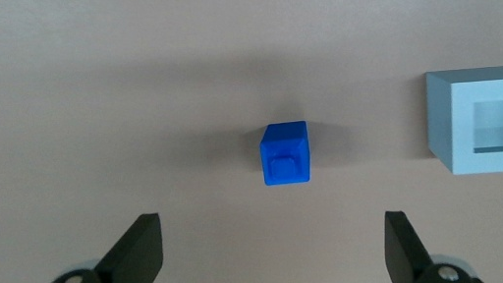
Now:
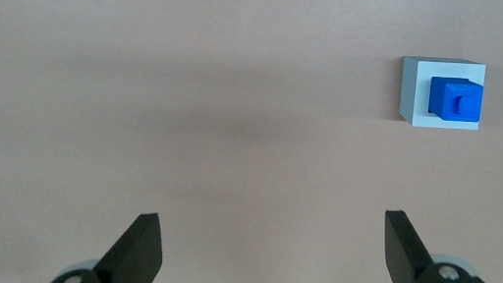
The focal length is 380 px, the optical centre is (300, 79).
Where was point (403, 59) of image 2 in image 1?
[425, 77]
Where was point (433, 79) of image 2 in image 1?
[476, 105]
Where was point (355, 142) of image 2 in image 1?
[375, 194]
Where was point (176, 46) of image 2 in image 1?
[123, 98]
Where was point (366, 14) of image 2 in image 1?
[368, 22]
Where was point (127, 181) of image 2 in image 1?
hidden
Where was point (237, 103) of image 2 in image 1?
[213, 162]
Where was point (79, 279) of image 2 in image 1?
on the gripper
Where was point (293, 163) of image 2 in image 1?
[297, 230]
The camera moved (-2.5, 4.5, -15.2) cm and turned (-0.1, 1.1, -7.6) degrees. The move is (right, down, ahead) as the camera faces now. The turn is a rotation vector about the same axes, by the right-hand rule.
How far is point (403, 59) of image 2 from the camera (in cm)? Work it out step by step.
Match in image 1: (425, 77)
Lens distortion: small
Without the rotation = (425, 77) rotated by (0.1, -1.1, 7.6) degrees = (416, 92)
Disparity in y = 92 - 59 = 33 px
Pixels from centre = 92 - 79 = 13 px
Depth = (focal length * move down - pixels from centre * move ahead) / disparity = (380 * 4.5 - 13 * (-15.2)) / 33 = (1710 - (-197.6)) / 33 = 1907.6 / 33 = 57.8 cm
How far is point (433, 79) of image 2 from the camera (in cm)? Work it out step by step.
Match in image 1: (476, 105)
Lens distortion: small
Without the rotation = (476, 105) rotated by (0.1, -1.1, 7.6) degrees = (462, 126)
Disparity in y = 126 - 79 = 47 px
Pixels from centre = 126 - 79 = 47 px
Depth = (focal length * move down - pixels from centre * move ahead) / disparity = (380 * 4.5 - 47 * (-15.2)) / 47 = (1710 - (-714.4)) / 47 = 2424.4 / 47 = 51.6 cm
